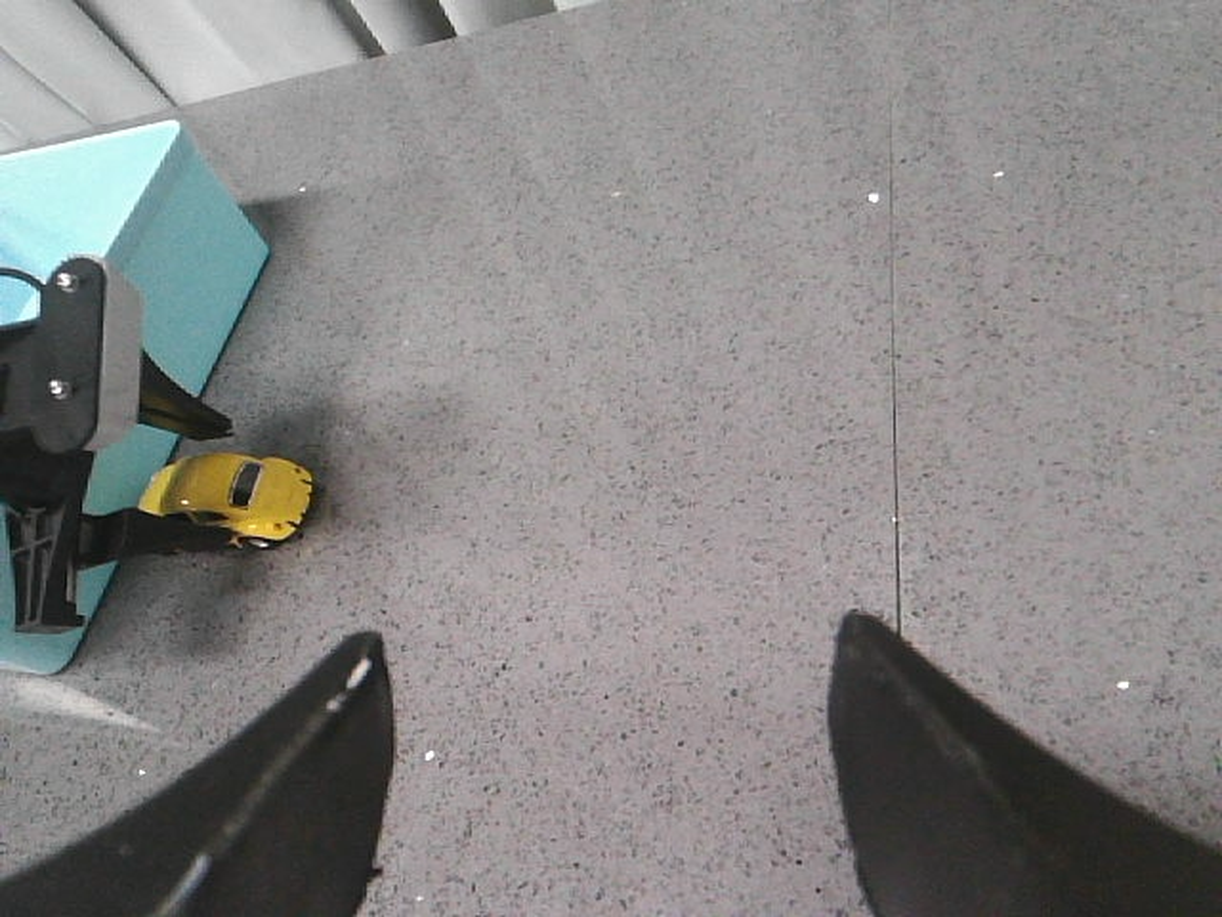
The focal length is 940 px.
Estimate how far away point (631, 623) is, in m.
0.399
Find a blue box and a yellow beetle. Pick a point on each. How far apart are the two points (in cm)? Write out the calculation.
Blue box: pixel (134, 211), depth ≈ 52.8 cm
Yellow beetle: pixel (256, 497), depth ≈ 47.1 cm
Difference across the image ≈ 17.9 cm
Depth difference = 52.8 - 47.1 = 5.7 cm
Distance = sqrt(difference across the image^2 + depth difference^2) = sqrt(17.9^2 + 5.7^2) = 18.8 cm
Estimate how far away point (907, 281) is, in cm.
44.2
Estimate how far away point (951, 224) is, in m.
0.451
